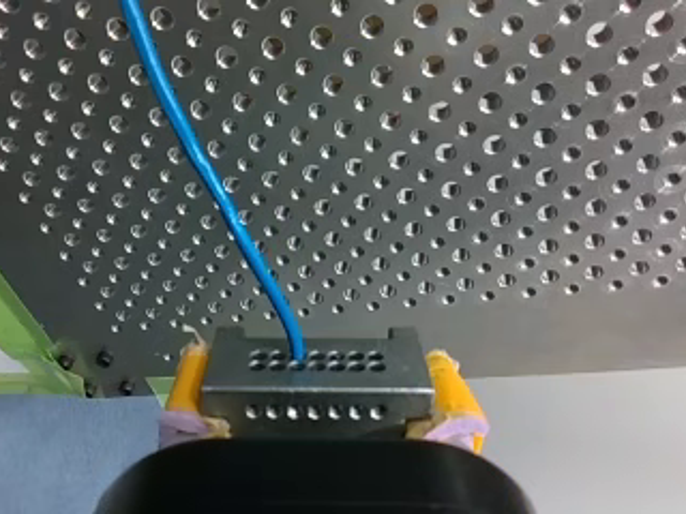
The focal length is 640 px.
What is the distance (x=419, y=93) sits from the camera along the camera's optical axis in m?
0.268

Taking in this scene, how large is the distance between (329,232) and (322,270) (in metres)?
0.027

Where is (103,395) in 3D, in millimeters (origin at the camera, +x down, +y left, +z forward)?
(95, 163, 432)

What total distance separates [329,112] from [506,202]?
0.299 feet

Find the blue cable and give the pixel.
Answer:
[206,178]

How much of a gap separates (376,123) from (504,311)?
131 mm

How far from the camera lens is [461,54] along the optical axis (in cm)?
25.4

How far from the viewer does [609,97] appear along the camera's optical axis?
261 mm

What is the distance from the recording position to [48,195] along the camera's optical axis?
0.321 m

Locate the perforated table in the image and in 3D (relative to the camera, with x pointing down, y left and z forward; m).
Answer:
[547,161], at (-0.041, -0.087, 0.282)

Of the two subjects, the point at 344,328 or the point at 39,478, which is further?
the point at 39,478

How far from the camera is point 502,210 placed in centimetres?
30.2

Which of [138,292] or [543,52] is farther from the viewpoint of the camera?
[138,292]

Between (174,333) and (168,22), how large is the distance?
19.2cm

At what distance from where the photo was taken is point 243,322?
0.372 meters

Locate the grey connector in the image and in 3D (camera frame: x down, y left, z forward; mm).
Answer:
[314, 375], at (21, 5, 111)

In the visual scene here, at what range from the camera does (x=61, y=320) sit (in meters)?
0.387

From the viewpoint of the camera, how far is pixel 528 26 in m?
0.245

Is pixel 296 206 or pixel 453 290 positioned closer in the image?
pixel 296 206

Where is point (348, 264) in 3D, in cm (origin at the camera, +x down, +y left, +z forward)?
(0.4, -0.3, 33.6)
